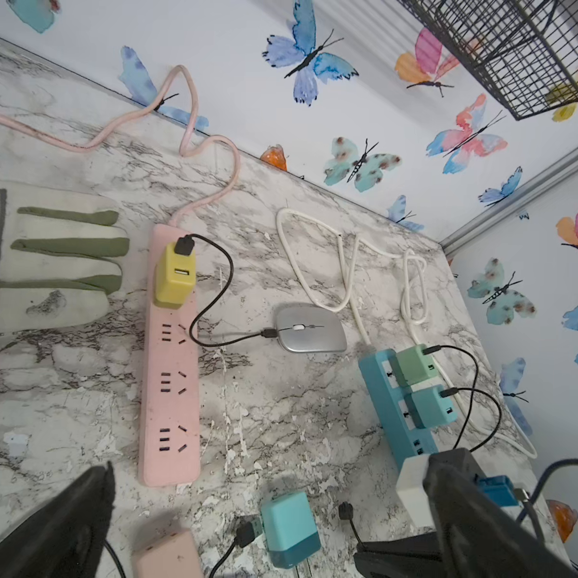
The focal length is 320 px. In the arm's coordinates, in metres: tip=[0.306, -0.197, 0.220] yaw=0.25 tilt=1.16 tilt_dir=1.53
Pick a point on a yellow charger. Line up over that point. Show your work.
Yellow charger: at (174, 276)
Spot straight below the gripper: (114, 511)
Gap right in the picture ≈ -0.007 m (as if seen from straight overhead; perspective puts the point's pixel right of the landing spot)
Gap up in the picture ≈ 0.150 m
Picture right, in the arm's axes = (cos(yaw), sin(yaw)) = (cos(0.25), sin(0.25)) = (0.969, 0.247)
Picture up, in the arm's axes = (-sin(yaw), cos(yaw)) = (-0.247, 0.969)
Move = gap right * picture right + gap up * picture up = -0.007 * (0.969, 0.247) + 0.150 * (-0.247, 0.969) = (-0.044, 0.144) m
Goal = tip + move = (0.306, -0.197) + (-0.044, 0.144) = (0.262, -0.053) m
Distance to move = sqrt((-0.044)^2 + 0.144^2) = 0.151 m
Lined up before moving (within 0.02 m)? 0.151 >= 0.02, so no
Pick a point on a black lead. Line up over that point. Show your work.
Black lead: at (266, 333)
Spot straight below the gripper: (114, 511)
Gap right in the picture ≈ 0.124 m
Gap up in the picture ≈ 0.166 m
Picture right, in the arm's axes = (cos(yaw), sin(yaw)) = (cos(0.25), sin(0.25)) = (0.969, 0.247)
Picture up, in the arm's axes = (-sin(yaw), cos(yaw)) = (-0.247, 0.969)
Move = gap right * picture right + gap up * picture up = 0.124 * (0.969, 0.247) + 0.166 * (-0.247, 0.969) = (0.079, 0.191) m
Goal = tip + move = (0.306, -0.197) + (0.079, 0.191) = (0.385, -0.006) m
Distance to move = sqrt(0.079^2 + 0.191^2) = 0.207 m
Lined up before moving (within 0.02 m)? 0.207 >= 0.02, so no
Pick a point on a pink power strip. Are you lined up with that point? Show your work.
Pink power strip: at (169, 390)
Spot straight below the gripper: (114, 511)
Gap right in the picture ≈ 0.018 m
Gap up in the picture ≈ 0.079 m
Picture right, in the arm's axes = (cos(yaw), sin(yaw)) = (cos(0.25), sin(0.25)) = (0.969, 0.247)
Picture up, in the arm's axes = (-sin(yaw), cos(yaw)) = (-0.247, 0.969)
Move = gap right * picture right + gap up * picture up = 0.018 * (0.969, 0.247) + 0.079 * (-0.247, 0.969) = (-0.002, 0.081) m
Goal = tip + move = (0.306, -0.197) + (-0.002, 0.081) = (0.304, -0.116) m
Distance to move = sqrt((-0.002)^2 + 0.081^2) = 0.081 m
Lined up (within 0.02 m)? 0.081 >= 0.02, so no
